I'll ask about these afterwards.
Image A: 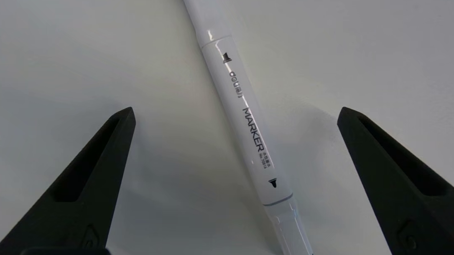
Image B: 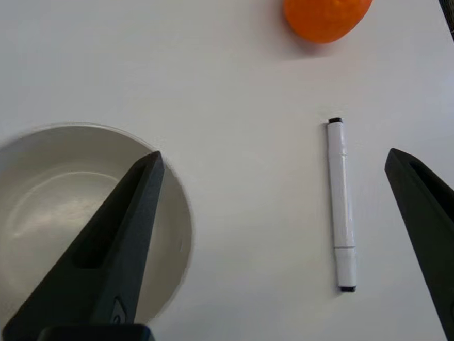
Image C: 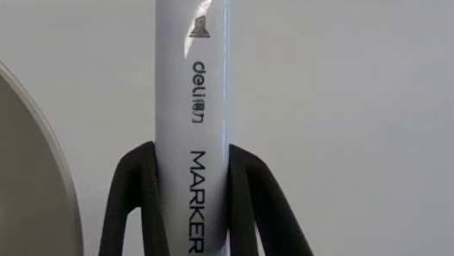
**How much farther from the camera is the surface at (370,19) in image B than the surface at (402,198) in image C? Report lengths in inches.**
4.7 in

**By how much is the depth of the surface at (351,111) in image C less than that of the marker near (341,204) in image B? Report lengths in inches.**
1.7 in

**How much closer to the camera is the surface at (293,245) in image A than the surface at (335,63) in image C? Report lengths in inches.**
4.7 in

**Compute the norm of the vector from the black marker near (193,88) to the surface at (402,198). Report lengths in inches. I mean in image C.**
6.5 in

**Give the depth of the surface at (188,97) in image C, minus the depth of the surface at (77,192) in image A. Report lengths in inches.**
1.5 in

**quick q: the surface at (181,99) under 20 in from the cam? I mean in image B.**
yes

